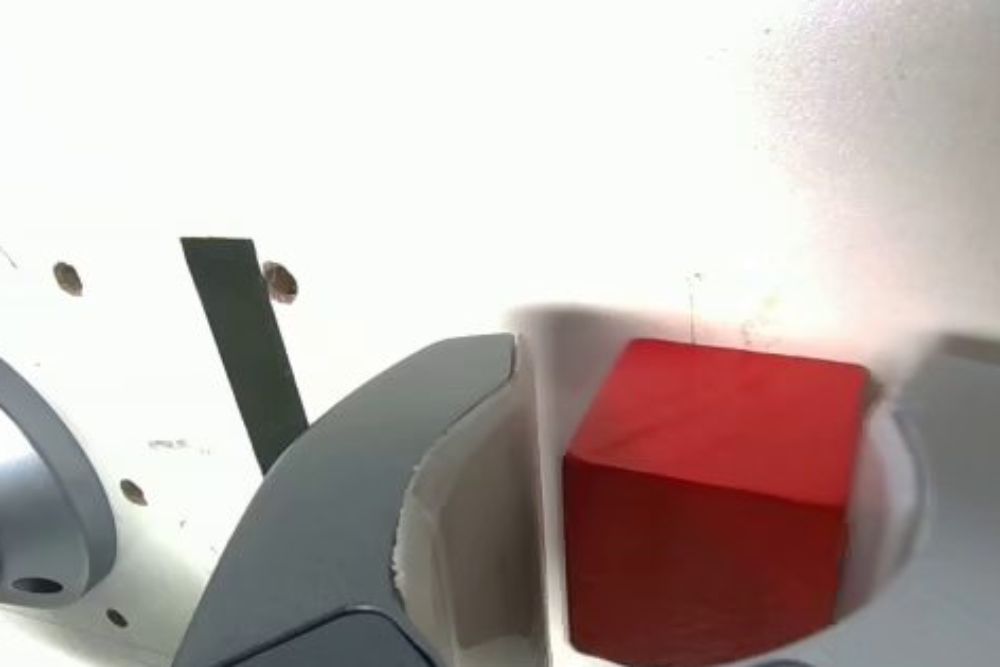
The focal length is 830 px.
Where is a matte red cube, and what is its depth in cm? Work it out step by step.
Location: (712, 454)
Edges: (564, 493), (844, 527)
Span in the image = √((844 - 564)² + (527 - 493)²) = 282 px
Physical span ≈ 3.8 cm
Depth = focal length · physical span / span in the image = 830 · 3.8 / 282 = 11.2 cm
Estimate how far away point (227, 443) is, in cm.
21.1
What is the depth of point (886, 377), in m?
0.137
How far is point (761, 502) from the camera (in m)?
0.108
